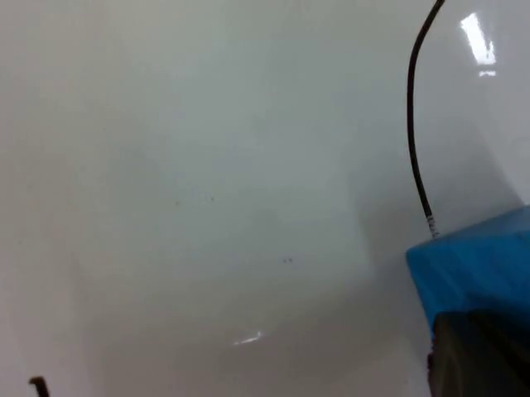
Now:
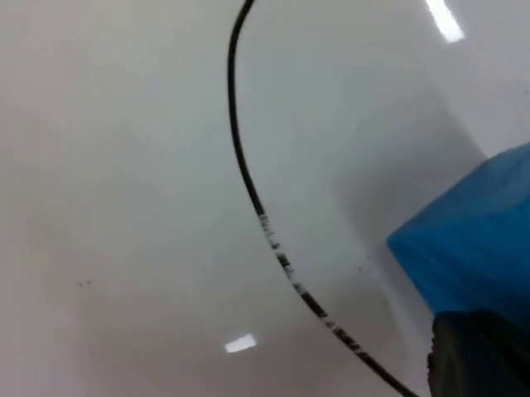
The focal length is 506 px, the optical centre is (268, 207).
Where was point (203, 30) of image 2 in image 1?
[378, 45]
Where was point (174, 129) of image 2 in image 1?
[350, 132]
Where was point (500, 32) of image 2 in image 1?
out of view
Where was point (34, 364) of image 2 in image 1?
[235, 329]
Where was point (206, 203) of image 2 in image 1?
[374, 202]
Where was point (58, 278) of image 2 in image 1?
[256, 255]
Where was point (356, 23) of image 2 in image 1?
[503, 49]
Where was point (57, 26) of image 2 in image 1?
[262, 32]
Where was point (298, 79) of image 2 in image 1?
[453, 96]
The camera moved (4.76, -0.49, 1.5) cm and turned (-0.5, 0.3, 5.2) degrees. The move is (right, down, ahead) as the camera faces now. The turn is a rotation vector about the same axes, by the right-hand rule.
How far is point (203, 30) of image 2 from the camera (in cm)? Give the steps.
Same point in image 1: (378, 45)
Lens distortion: small
Without the rotation = (378, 45) rotated by (0.5, -0.3, -5.2) degrees = (360, 31)
Parallax in x = 360 - 203 = 157 px
Pixels from centre = 360 - 268 = 92 px
Depth = (focal length * move right - pixels from centre * move ahead) / parallax = (506 * 4.76 - 92 * 1.5) / 157 = (2408.56 - 138) / 157 = 2270.56 / 157 = 14.5 cm
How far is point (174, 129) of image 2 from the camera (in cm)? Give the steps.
Same point in image 1: (350, 132)
Lens distortion: small
Without the rotation = (350, 132) rotated by (0.5, -0.3, -5.2) degrees = (340, 121)
Parallax in x = 340 - 174 = 166 px
Pixels from centre = 340 - 268 = 72 px
Depth = (focal length * move right - pixels from centre * move ahead) / parallax = (506 * 4.76 - 72 * 1.5) / 166 = (2408.56 - 108) / 166 = 2300.56 / 166 = 13.9 cm
